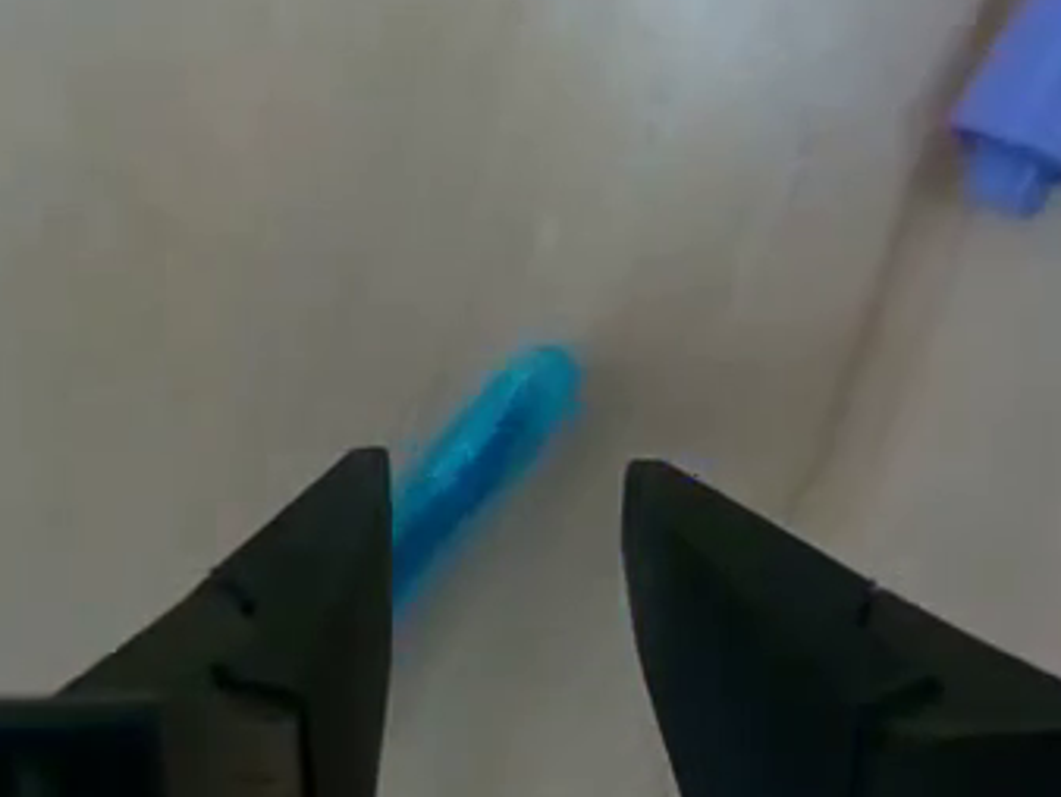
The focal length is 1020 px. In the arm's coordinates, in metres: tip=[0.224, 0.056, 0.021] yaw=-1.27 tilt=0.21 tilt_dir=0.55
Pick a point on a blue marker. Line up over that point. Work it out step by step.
Blue marker: pixel (466, 469)
Where the gripper would land: (516, 459)
Offset right in the image ≈ -0.006 m
Offset up in the image ≈ -0.001 m
Image right, in the arm's axes = (cos(yaw), sin(yaw)) = (cos(-1.27), sin(-1.27)) = (0.296, -0.955)
Image up, in the arm's axes = (-sin(yaw), cos(yaw)) = (0.955, 0.296)
Move = offset right × image right + offset up × image up = -0.006 × (0.296, -0.955) + (-0.001) × (0.955, 0.296) = (-0.003, 0.005) m
Target = tip + move = (0.224, 0.056) + (-0.003, 0.005) = (0.221, 0.061) m
Distance to move = √((-0.003)² + 0.005²) = 0.006 m
Lined up before moving (within 0.02 m)? 0.006 < 0.02, so yes
